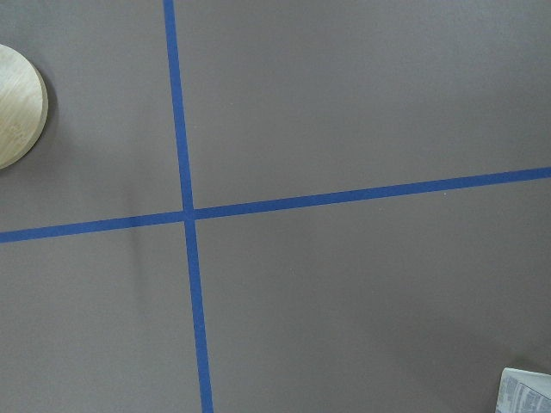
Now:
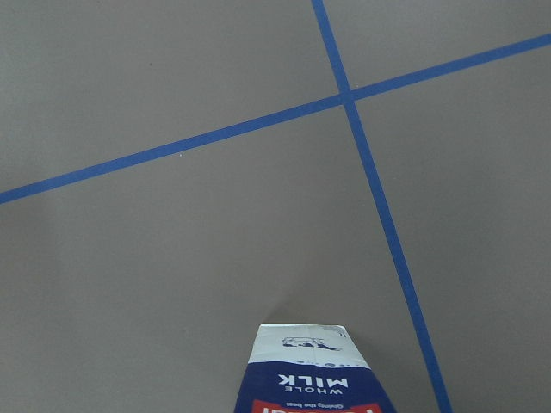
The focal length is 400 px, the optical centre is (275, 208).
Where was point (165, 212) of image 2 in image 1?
[426, 246]
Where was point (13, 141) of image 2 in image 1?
[286, 152]
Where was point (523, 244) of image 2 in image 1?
out of view
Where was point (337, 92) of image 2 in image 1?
out of view
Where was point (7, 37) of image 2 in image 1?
[291, 51]
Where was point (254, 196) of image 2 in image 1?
[512, 246]
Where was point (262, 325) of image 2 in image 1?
[506, 369]
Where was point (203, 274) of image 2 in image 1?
[455, 311]
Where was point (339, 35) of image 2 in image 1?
out of view
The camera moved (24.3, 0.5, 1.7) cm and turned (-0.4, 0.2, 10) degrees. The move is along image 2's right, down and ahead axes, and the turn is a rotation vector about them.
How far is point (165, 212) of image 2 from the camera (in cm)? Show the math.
In image 1: (426, 246)
Lens distortion: small
With the camera's turn undone = (426, 246) rotated by (0.4, -0.2, -10) degrees = (428, 217)
Parallax in x = 428 - 165 = 263 px
Pixels from centre = 428 - 275 = 153 px
Depth = (focal length * move right - pixels from centre * move ahead) / parallax = (400 * 24.3 - 153 * 1.7) / 263 = (9720 - 260.1) / 263 = 9459.9 / 263 = 36.0 cm
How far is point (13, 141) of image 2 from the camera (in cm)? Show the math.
In image 1: (286, 152)
Lens distortion: small
With the camera's turn undone = (286, 152) rotated by (0.4, -0.2, -10) degrees = (274, 148)
Parallax in x = 274 - 13 = 261 px
Pixels from centre = 274 - 275 = -1 px
Depth = (focal length * move right - pixels from centre * move ahead) / parallax = (400 * 24.3 - (-1) * 1.7) / 261 = (9720 - (-1.7)) / 261 = 9721.7 / 261 = 37.2 cm
